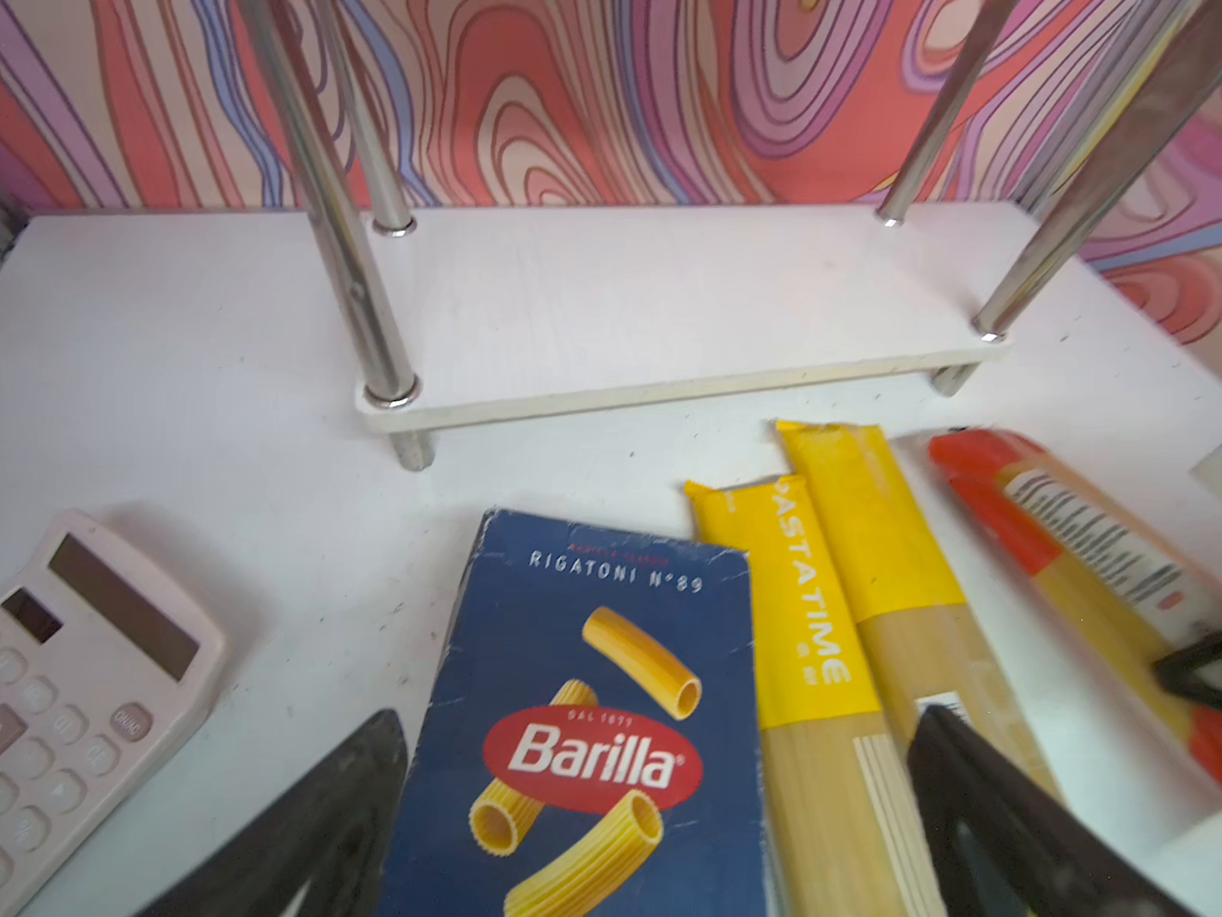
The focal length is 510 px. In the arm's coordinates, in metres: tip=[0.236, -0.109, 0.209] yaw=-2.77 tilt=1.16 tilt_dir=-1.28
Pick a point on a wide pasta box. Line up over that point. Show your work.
Wide pasta box: pixel (581, 800)
Spot straight below the gripper: (590, 826)
Gap right in the picture: about -0.005 m
Gap up in the picture: about 0.007 m
Picture right, in the arm's axes = (cos(yaw), sin(yaw)) = (cos(-2.77), sin(-2.77)) = (-0.932, -0.363)
Picture up, in the arm's axes = (-sin(yaw), cos(yaw)) = (0.363, -0.932)
Move = gap right * picture right + gap up * picture up = -0.005 * (-0.932, -0.363) + 0.007 * (0.363, -0.932) = (0.007, -0.005) m
New position = tip + move = (0.236, -0.109) + (0.007, -0.005) = (0.243, -0.114) m
Distance to move = sqrt(0.007^2 + (-0.005)^2) = 0.009 m
Lined up before the move (within 0.02 m)? 0.009 < 0.02, so yes
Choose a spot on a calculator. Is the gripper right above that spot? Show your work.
Calculator: pixel (66, 685)
Spot straight below the gripper: (590, 826)
Gap right in the picture: about -0.236 m
Gap up in the picture: about 0.052 m
Picture right, in the arm's axes = (cos(yaw), sin(yaw)) = (cos(-2.77), sin(-2.77)) = (-0.932, -0.363)
Picture up, in the arm's axes = (-sin(yaw), cos(yaw)) = (0.363, -0.932)
Move = gap right * picture right + gap up * picture up = -0.236 * (-0.932, -0.363) + 0.052 * (0.363, -0.932) = (0.239, 0.037) m
New position = tip + move = (0.236, -0.109) + (0.239, 0.037) = (0.475, -0.072) m
Distance to move = sqrt(0.239^2 + 0.037^2) = 0.242 m
Lined up (within 0.02 m)? 0.242 >= 0.02, so no
